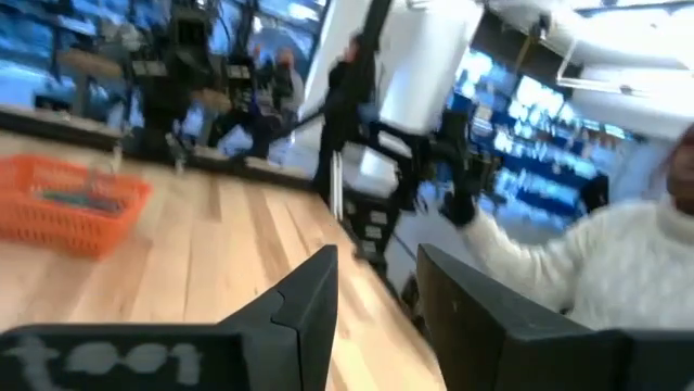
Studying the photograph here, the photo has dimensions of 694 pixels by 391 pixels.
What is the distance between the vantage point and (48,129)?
2.140 feet

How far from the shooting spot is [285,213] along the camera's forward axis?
0.68 m

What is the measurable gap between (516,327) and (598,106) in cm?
493.2

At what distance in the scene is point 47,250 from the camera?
36.5 centimetres

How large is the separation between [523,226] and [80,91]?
4.23m

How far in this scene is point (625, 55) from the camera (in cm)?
369.9

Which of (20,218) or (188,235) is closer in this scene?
(20,218)

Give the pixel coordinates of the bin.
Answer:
(65, 201)

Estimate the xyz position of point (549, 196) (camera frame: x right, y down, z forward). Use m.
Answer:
(2.437, -0.036, 4.253)

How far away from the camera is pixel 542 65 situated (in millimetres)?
3979

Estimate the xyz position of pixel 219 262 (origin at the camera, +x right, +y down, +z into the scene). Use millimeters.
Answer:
(-167, 81, 450)

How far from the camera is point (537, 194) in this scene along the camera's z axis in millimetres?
4260

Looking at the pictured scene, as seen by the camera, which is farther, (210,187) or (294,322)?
(210,187)

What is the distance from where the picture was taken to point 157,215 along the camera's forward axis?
0.51m

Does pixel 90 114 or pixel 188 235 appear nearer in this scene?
pixel 188 235

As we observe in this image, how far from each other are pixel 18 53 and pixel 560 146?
516.6 cm

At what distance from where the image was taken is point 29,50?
8.369 ft

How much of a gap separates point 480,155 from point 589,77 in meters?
4.17
